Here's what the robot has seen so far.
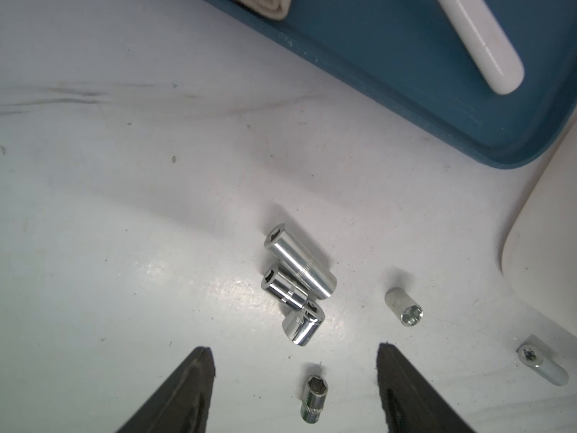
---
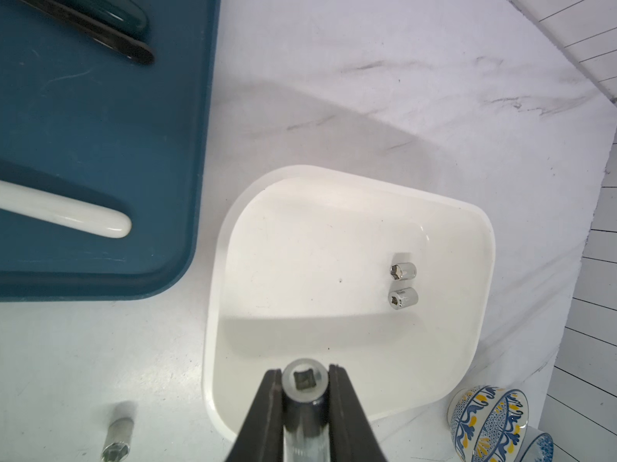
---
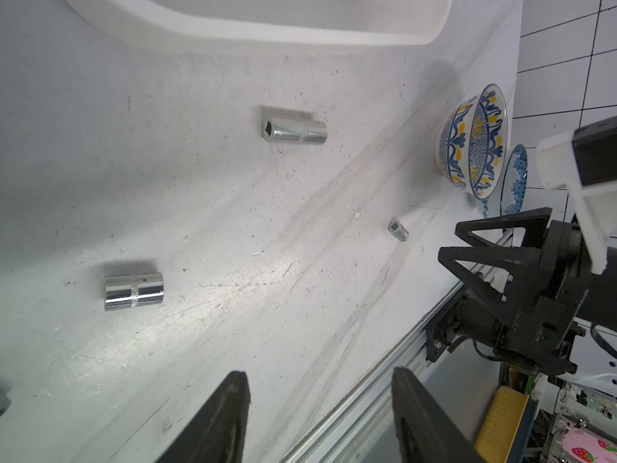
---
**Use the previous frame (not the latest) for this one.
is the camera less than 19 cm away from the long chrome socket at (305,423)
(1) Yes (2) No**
1

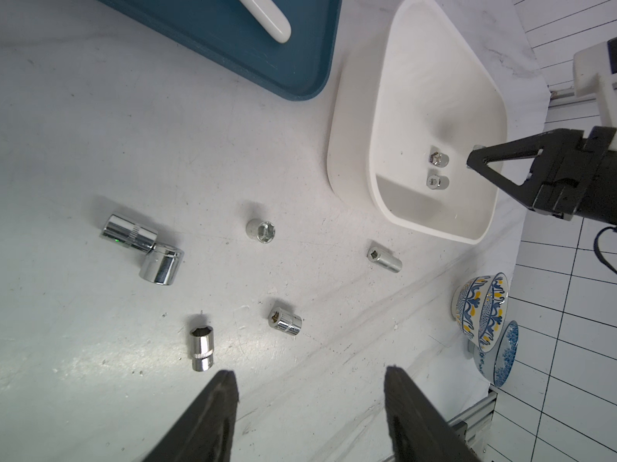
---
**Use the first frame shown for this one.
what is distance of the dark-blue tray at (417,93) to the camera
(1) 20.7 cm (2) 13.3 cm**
2

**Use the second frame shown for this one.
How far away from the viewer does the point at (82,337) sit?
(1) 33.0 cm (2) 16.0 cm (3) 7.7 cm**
2

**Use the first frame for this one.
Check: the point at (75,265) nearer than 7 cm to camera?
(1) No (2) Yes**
1

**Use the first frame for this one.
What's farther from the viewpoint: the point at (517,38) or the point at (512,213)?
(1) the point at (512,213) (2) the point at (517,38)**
1

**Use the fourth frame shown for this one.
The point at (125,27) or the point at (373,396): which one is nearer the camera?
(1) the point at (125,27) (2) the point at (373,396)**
1

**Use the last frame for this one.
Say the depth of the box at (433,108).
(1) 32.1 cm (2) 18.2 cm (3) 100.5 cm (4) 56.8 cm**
1

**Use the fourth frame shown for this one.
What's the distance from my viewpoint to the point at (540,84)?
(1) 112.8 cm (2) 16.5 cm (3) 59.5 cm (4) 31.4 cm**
3

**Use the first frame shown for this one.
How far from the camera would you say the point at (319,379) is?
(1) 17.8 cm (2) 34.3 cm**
1

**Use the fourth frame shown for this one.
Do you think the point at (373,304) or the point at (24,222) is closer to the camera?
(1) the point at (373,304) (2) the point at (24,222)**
2

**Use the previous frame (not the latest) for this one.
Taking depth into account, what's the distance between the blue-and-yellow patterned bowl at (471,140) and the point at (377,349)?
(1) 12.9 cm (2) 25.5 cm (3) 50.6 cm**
2

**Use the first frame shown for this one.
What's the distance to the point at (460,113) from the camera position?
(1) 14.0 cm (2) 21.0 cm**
1

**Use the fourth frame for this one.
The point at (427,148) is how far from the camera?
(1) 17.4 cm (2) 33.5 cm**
2

